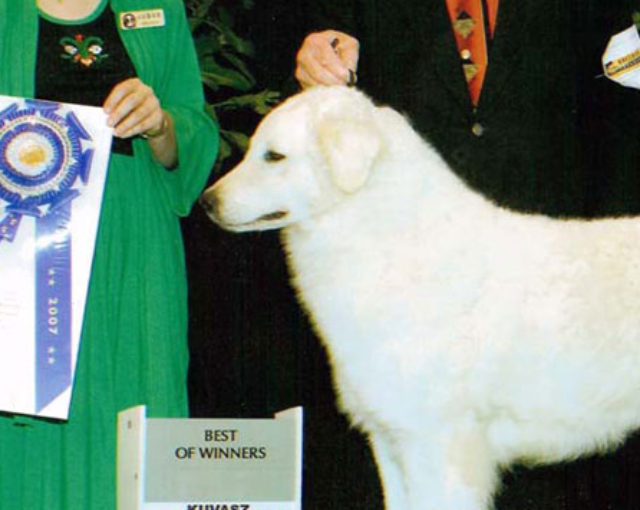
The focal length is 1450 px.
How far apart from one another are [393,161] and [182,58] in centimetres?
56

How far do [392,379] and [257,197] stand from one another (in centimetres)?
44

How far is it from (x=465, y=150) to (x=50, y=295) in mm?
938

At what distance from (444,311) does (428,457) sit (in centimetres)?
29

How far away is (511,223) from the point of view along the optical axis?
2942 mm

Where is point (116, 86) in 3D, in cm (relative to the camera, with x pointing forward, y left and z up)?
(297, 41, 34)

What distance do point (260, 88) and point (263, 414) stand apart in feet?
3.44

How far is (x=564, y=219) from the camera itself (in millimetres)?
3184

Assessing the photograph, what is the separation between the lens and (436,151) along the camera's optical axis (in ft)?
10.3

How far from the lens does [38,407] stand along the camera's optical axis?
2.94 metres

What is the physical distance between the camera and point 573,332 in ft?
9.57

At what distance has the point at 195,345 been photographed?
3.68 metres

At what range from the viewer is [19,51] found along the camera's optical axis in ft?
9.77

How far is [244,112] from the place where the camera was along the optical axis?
13.6ft

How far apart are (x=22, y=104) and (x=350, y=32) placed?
758 millimetres

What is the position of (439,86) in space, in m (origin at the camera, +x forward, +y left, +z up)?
(3.19, -0.26, 0.37)

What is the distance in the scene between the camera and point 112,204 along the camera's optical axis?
307cm

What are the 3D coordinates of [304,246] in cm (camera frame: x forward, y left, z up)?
(296, 3, 2)
